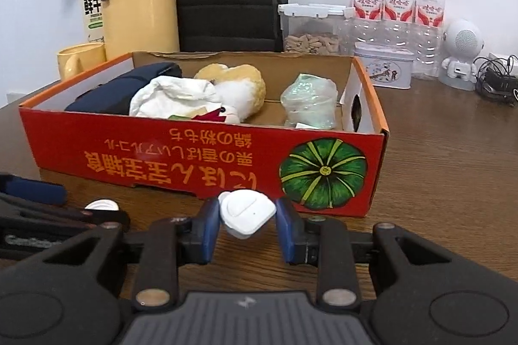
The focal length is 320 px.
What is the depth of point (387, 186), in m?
0.253
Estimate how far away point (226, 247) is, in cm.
19.9
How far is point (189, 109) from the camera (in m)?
0.290
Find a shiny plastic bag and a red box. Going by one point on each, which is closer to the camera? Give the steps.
Shiny plastic bag: at (309, 101), depth ≈ 31.1 cm
Red box: at (328, 171), depth ≈ 20.4 cm
Compare the depths: 20.4 < 31.1
Closer: red box
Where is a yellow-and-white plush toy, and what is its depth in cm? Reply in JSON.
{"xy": [241, 86], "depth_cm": 34.9}
